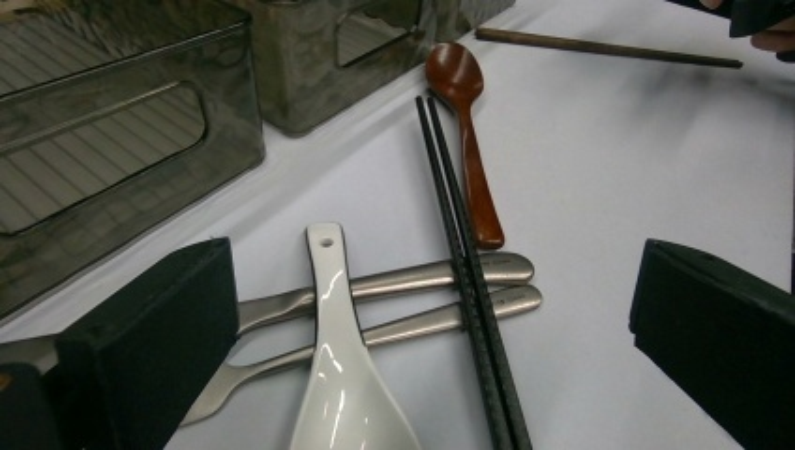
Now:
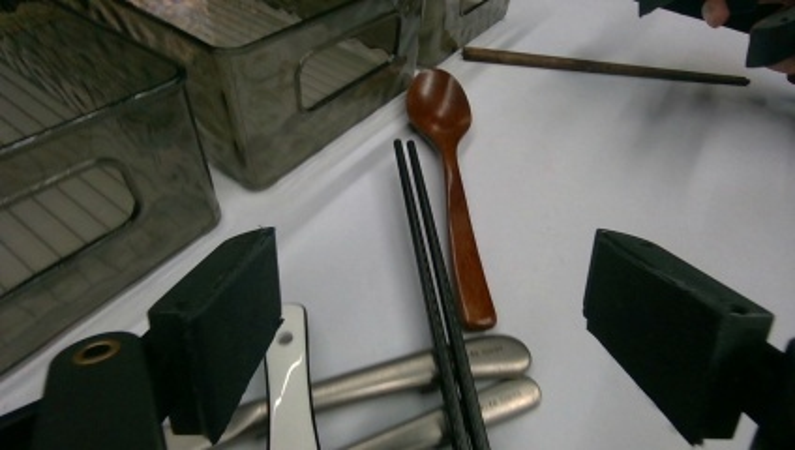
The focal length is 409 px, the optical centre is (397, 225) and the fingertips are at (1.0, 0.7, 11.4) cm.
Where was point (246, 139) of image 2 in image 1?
[291, 89]
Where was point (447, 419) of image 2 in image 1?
[463, 312]
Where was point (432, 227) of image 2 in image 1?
[450, 167]
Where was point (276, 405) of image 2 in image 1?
[323, 298]
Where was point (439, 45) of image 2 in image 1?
[454, 25]
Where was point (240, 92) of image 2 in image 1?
[290, 44]
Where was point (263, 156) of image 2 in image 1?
[303, 106]
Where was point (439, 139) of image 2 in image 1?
[455, 100]
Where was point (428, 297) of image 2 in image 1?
[447, 219]
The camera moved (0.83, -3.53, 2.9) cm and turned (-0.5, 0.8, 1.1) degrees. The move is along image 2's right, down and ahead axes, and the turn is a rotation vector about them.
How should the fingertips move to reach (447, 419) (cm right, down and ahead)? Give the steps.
In image 1: (463, 312)
Lens distortion: small
Without the rotation = (463, 312) rotated by (0.5, -0.8, -1.1) degrees = (459, 307)
Shift in y = 307 - 419 = -112 px
Pixels from centre = 307 - 225 = 82 px
Depth = (focal length * move down - pixels from centre * move ahead) / shift = (409 * (-3.53) - 82 * 2.9) / (-112) = (-1443.77 - 237.8) / (-112) = -1681.57 / (-112) = 15.0 cm
Right of the camera = (x - centre x) * depth / focal length = (447 - 397) * 15.0 / 409 = 1.8 cm
Down from the camera = (y - centre y) * depth / focal length = (419 - 225) * 15.0 / 409 = 7.1 cm
From the fingertips = (right, down, depth) - fingertips = (1.8, 7.1, 15.0) - (1.0, 0.7, 11.4) = (0.8, 6.4, 3.6) cm
If I closed now, would that point be between the fingertips? no
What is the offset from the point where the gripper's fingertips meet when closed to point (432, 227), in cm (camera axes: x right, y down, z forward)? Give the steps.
In image 1: (450, 167)
Lens distortion: small
Without the rotation = (450, 167) rotated by (0.5, -0.8, -1.1) degrees = (443, 163)
Shift in y = 163 - 227 = -64 px
Pixels from centre = 163 - 225 = -62 px
Depth = (focal length * move down - pixels from centre * move ahead) / shift = (409 * (-3.53) - (-62) * 2.9) / (-64) = (-1443.77 - (-179.8)) / (-64) = -1263.97 / (-64) = 19.7 cm
Right of the camera = (x - centre x) * depth / focal length = (432 - 397) * 19.7 / 409 = 1.7 cm
Down from the camera = (y - centre y) * depth / focal length = (227 - 225) * 19.7 / 409 = 0.1 cm
From the fingertips = (right, down, depth) - fingertips = (1.7, 0.1, 19.7) - (1.0, 0.7, 11.4) = (0.7, -0.6, 8.3) cm
If I closed now, would that point be between the fingertips? no
